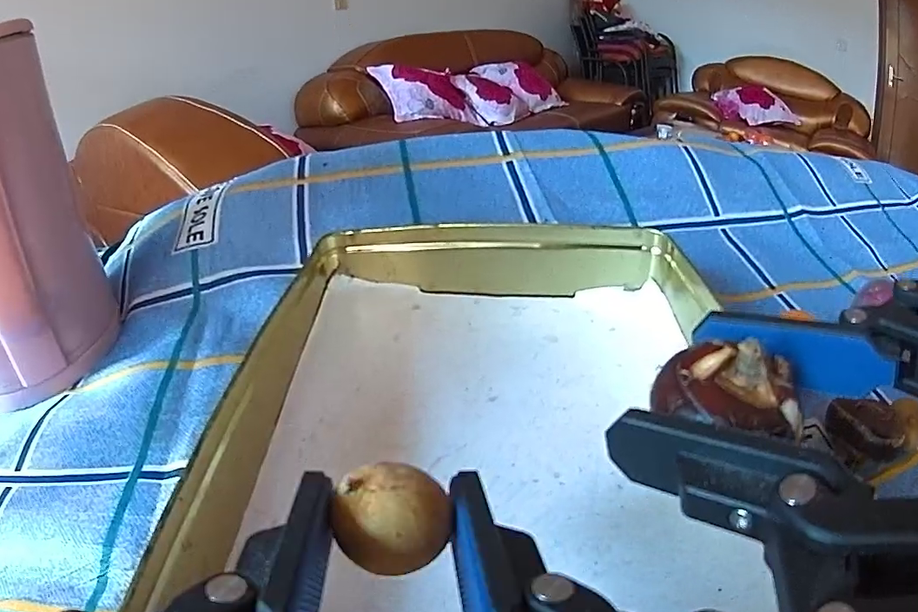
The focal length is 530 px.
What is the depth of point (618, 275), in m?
0.278
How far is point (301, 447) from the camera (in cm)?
21.4
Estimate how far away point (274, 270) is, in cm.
33.5
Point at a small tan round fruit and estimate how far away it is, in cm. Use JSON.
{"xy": [392, 518], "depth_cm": 10.1}
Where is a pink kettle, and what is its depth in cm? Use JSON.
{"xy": [2, 264], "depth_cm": 22.3}
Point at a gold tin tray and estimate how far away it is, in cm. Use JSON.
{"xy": [508, 259], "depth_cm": 28.8}
